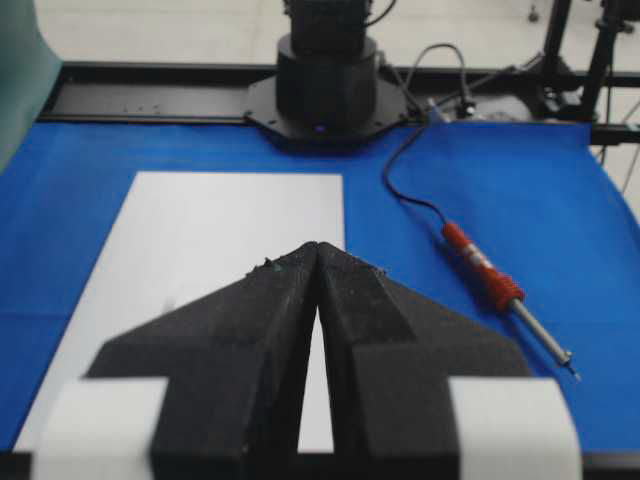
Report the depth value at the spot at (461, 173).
Its depth is about 645 millimeters.
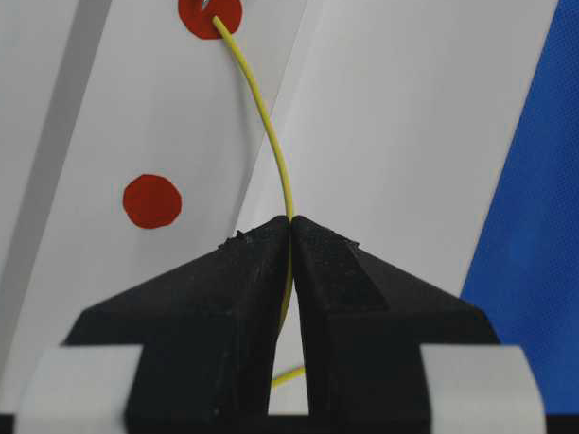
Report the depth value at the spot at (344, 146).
Its depth is about 203 millimeters.
